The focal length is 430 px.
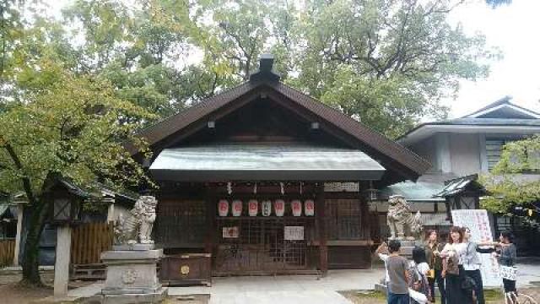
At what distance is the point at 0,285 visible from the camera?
1327 centimetres

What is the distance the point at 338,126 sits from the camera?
1381 centimetres

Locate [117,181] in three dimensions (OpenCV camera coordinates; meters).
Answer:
(-4.65, 0.89, 13.09)

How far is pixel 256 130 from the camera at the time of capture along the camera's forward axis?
14.9 meters

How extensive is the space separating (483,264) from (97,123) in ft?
34.6

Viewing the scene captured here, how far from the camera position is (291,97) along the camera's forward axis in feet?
44.8

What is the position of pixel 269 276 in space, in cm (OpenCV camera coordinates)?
(-1, 391, 1346)

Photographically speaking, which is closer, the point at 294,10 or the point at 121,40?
the point at 121,40

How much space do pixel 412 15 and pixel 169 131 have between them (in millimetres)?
17391

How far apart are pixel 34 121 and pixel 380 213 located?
12573 mm

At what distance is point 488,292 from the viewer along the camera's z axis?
10430 mm

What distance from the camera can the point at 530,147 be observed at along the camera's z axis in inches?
462

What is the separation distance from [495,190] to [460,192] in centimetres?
123

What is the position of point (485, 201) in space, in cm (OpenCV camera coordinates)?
(633, 145, 1257)

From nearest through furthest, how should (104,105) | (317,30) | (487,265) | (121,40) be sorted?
1. (121,40)
2. (487,265)
3. (104,105)
4. (317,30)

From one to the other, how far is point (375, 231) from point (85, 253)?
1064 cm

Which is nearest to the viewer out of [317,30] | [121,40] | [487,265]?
[121,40]

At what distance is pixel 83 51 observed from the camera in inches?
952

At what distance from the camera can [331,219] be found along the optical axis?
565 inches

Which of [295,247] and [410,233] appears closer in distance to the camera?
[410,233]

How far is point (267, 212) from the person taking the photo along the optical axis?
13.8 m

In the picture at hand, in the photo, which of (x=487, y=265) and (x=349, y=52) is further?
(x=349, y=52)

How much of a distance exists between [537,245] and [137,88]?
20678 mm
